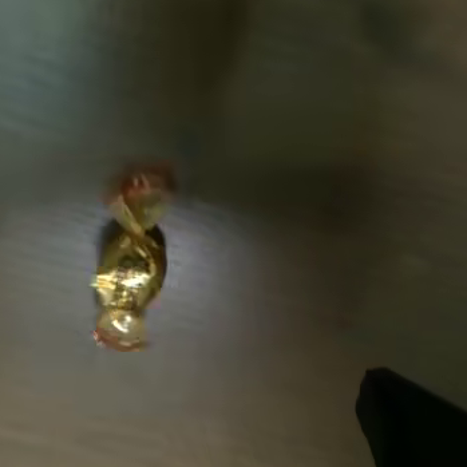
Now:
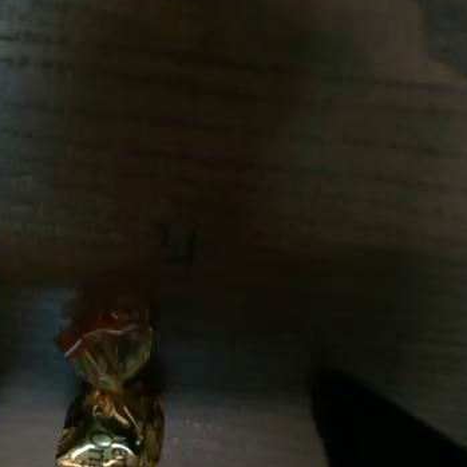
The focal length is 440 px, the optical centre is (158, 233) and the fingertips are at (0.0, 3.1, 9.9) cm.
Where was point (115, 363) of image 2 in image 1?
[143, 215]
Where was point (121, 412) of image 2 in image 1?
[141, 248]
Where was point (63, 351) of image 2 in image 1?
[106, 206]
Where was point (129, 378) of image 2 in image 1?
[148, 227]
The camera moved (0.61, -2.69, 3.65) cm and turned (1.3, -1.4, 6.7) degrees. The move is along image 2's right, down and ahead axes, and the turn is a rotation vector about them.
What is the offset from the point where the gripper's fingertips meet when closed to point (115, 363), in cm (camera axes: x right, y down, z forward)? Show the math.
Same point in image 1: (143, 215)
Lens distortion: small
With the camera's turn undone = (143, 215) rotated by (-1.3, 1.4, -6.7) degrees = (152, 226)
Disparity in y = 226 − 363 = -137 px
Pixels from centre = 226 − 233 = -7 px
Depth = (focal length × move down − pixels from centre × move ahead) / disparity = (440 × (-2.69) − (-7) × 3.65) / (-137) = (-1183.6 − (-25.55)) / (-137) = -1158.05 / (-137) = 8.5 cm
Right of the camera = (x − centre x) × depth / focal length = (115 − 158) × 8.5 / 440 = -0.8 cm
Down from the camera = (y − centre y) × depth / focal length = (363 − 233) × 8.5 / 440 = 2.5 cm
From the fingertips = (right, down, depth) − fingertips = (-0.8, 2.5, 8.5) − (0.0, 3.1, 9.9) = (-0.8, -0.6, -1.4) cm
Between the fingers? maybe
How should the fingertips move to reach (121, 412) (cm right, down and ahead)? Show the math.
Same point in image 1: (141, 248)
Lens distortion: small
With the camera's turn undone = (141, 248) rotated by (-1.3, 1.4, -6.7) degrees = (154, 259)
Disparity in y = 259 − 412 = -153 px
Pixels from centre = 259 − 233 = 26 px
Depth = (focal length × move down − pixels from centre × move ahead) / disparity = (440 × (-2.69) − 26 × 3.65) / (-153) = (-1183.6 − 94.9) / (-153) = -1278.5 / (-153) = 8.4 cm
Right of the camera = (x − centre x) × depth / focal length = (121 − 158) × 8.4 / 440 = -0.7 cm
Down from the camera = (y − centre y) × depth / focal length = (412 − 233) × 8.4 / 440 = 3.4 cm
From the fingertips = (right, down, depth) − fingertips = (-0.7, 3.4, 8.4) − (0.0, 3.1, 9.9) = (-0.7, 0.3, -1.5) cm
Between the fingers? yes
